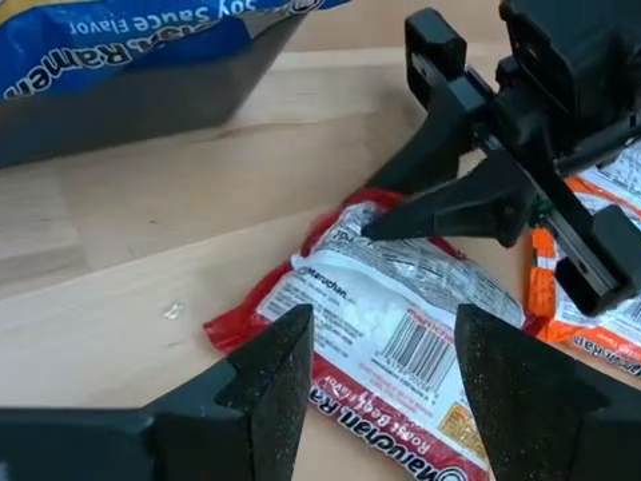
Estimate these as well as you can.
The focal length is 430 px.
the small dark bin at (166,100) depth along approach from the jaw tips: 8 centimeters
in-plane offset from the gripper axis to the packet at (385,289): right by 1 centimeter, down by 3 centimeters
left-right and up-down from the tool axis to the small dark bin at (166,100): left by 8 centimeters, up by 5 centimeters
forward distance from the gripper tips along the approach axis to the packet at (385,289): 8 centimeters
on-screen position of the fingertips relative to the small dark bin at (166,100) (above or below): below
